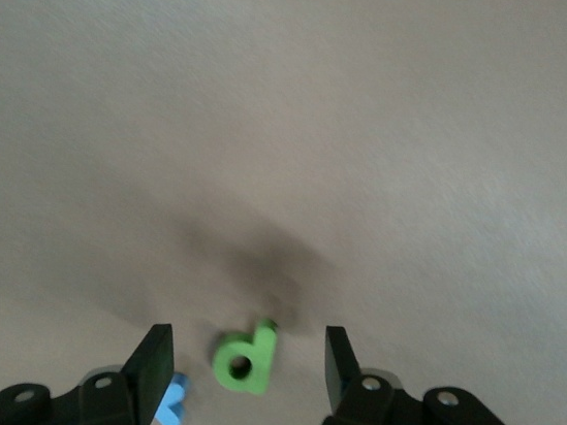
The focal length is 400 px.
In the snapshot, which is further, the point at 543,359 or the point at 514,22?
the point at 543,359

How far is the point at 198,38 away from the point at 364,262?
11.1cm

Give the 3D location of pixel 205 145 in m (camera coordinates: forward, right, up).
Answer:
(0.159, -0.031, 0.027)

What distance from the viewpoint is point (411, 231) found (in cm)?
16.7

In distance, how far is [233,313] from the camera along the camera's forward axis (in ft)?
0.573

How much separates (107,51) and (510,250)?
0.181 metres

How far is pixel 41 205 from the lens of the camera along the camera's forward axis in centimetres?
16.4

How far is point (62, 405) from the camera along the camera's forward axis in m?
0.109

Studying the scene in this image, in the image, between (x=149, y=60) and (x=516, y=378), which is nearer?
(x=149, y=60)

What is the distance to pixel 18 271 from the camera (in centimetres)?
17.0

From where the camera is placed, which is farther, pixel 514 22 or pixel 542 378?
pixel 542 378

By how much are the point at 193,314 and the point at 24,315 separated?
7.6 cm

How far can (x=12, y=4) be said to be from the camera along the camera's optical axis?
147 millimetres

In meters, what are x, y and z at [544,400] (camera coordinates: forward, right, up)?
(0.184, 0.118, -0.085)

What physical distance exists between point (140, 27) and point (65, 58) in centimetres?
3.2

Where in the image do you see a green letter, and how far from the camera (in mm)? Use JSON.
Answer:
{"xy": [246, 358], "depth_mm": 180}

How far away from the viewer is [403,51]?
0.497 feet

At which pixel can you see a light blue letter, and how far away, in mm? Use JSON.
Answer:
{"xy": [171, 410], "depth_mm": 178}

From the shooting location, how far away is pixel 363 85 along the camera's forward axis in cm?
15.4
